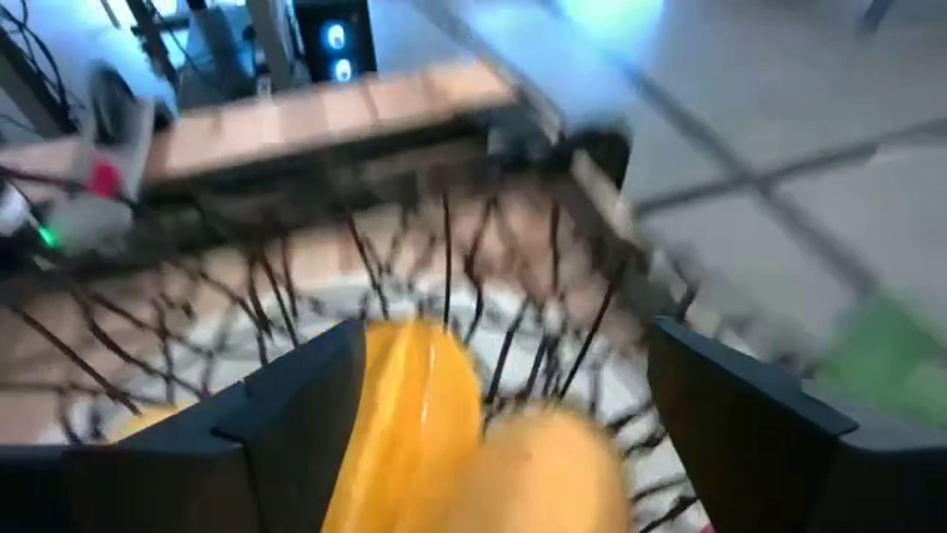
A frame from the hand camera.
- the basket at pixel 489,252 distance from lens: 314 millimetres.
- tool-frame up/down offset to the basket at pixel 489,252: Down 46 millimetres.
